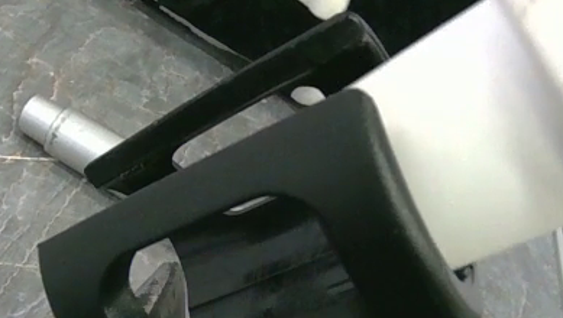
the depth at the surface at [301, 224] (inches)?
It's roughly 3.3 inches from the lens.

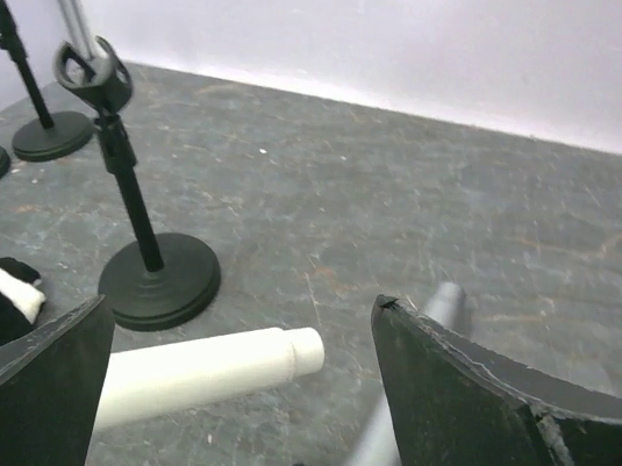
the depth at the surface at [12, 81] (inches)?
It's roughly 32.6 inches from the lens.

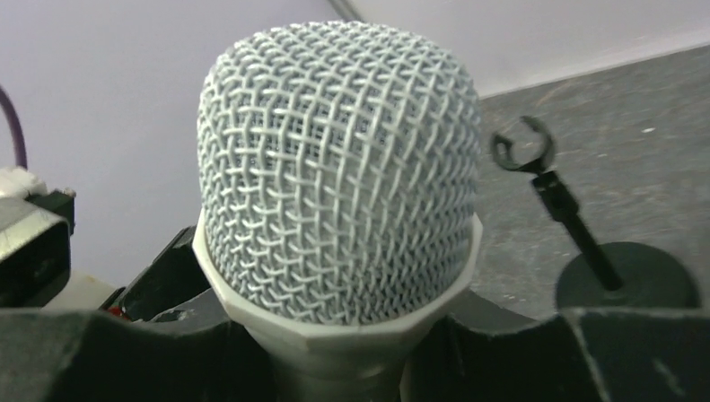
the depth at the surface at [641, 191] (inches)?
It's roughly 17.0 inches from the lens.

